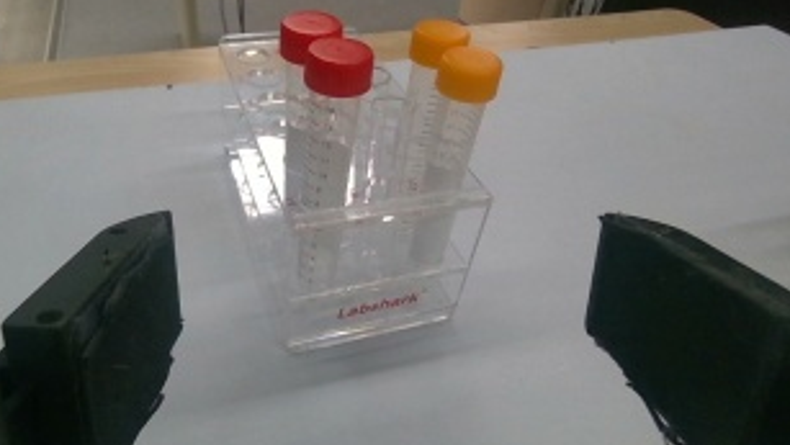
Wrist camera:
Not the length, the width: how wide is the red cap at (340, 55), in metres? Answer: Probably around 0.020m.
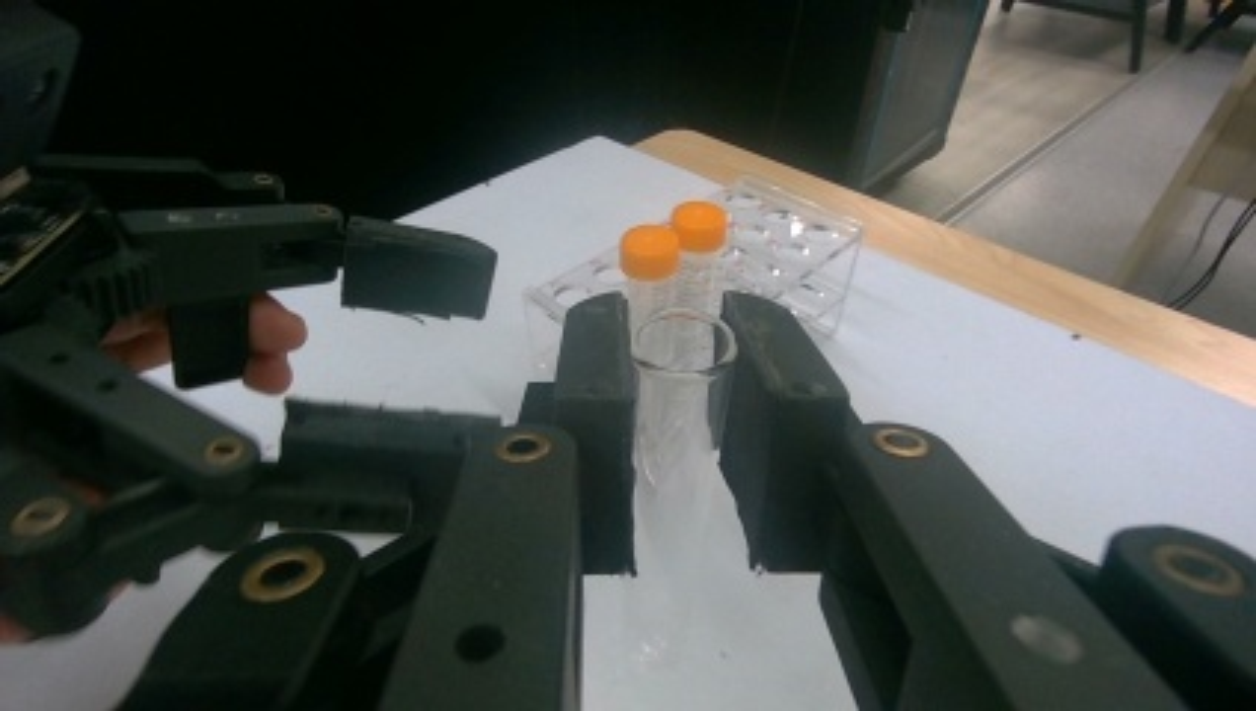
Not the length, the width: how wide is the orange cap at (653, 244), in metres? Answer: Probably around 0.019m.
